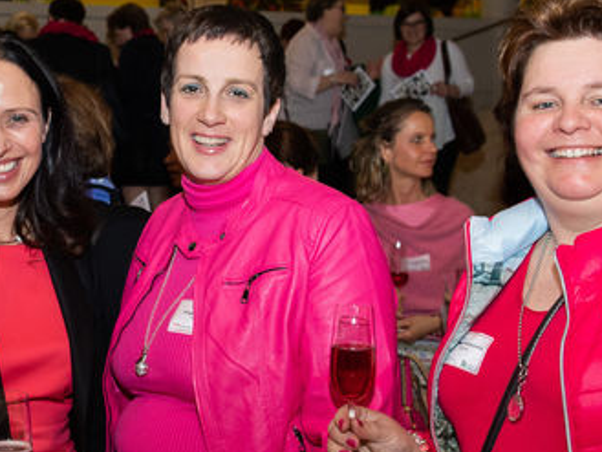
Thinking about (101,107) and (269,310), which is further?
(101,107)

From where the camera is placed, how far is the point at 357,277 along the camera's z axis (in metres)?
1.94

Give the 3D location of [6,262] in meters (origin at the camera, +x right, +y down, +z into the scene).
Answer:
(-0.61, 0.08, 2.21)

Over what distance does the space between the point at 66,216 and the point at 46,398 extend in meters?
0.41

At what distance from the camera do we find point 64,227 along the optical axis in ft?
7.52

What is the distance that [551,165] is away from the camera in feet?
5.69

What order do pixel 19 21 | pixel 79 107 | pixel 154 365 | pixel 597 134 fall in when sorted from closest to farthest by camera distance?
pixel 597 134
pixel 154 365
pixel 79 107
pixel 19 21

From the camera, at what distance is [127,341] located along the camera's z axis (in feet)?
6.96

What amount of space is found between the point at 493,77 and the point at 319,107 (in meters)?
6.36

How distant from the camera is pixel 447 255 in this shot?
4811 mm

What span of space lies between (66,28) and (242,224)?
219 inches

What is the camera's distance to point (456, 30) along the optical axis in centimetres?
1386

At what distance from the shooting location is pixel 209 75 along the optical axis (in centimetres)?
210

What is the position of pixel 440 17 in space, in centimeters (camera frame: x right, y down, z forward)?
(169, -258, 1389)

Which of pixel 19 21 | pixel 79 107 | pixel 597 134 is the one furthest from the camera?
pixel 19 21

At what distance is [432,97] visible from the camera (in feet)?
26.2

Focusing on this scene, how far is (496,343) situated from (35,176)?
3.48 feet

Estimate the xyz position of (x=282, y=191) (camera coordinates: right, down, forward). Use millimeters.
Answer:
(-37, -65, 2070)

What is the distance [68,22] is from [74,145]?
522 centimetres

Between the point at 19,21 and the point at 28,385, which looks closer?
the point at 28,385

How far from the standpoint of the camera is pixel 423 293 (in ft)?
14.7

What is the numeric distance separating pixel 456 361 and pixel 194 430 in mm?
491

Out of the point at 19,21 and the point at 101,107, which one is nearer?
the point at 101,107
